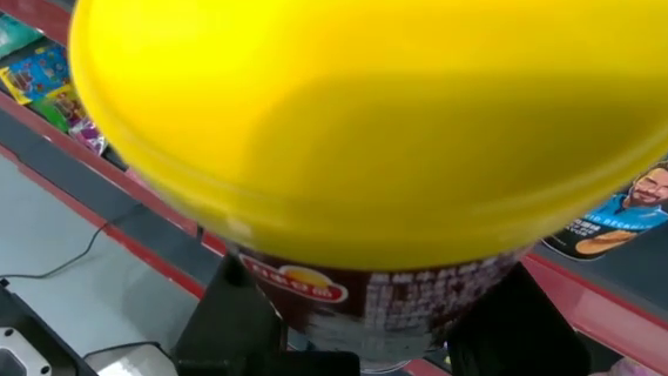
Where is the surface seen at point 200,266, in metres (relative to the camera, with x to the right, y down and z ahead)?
(-0.378, 0.220, 1.082)

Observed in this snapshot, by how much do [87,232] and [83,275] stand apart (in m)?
0.138

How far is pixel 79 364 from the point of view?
0.397 metres

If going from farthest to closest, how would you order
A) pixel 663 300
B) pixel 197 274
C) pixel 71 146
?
pixel 197 274
pixel 71 146
pixel 663 300

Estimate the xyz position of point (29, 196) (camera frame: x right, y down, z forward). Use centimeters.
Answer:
(-99.8, 2.9, 124.8)

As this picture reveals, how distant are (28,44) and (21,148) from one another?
0.450 meters

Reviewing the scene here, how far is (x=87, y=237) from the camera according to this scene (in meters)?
1.202

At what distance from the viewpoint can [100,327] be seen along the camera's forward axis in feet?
3.602

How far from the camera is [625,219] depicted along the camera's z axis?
240 millimetres

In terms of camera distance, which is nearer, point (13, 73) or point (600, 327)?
point (600, 327)

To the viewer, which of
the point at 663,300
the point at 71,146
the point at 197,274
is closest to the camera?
the point at 663,300

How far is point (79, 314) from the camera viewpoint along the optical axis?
1.112 meters

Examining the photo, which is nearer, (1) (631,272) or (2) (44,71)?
(1) (631,272)

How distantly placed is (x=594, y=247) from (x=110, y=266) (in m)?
1.266

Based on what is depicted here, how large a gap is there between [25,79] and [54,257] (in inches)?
23.07

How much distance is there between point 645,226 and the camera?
23.8cm

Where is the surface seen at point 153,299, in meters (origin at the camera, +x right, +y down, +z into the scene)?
(-0.533, 0.327, 1.130)

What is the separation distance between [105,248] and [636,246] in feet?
4.299

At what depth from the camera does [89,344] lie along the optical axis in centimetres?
108.0

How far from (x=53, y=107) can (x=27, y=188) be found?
2.026 feet

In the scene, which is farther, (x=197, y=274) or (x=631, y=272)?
(x=197, y=274)

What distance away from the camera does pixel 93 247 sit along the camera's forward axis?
1.193 meters

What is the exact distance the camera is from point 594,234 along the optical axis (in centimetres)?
25.6
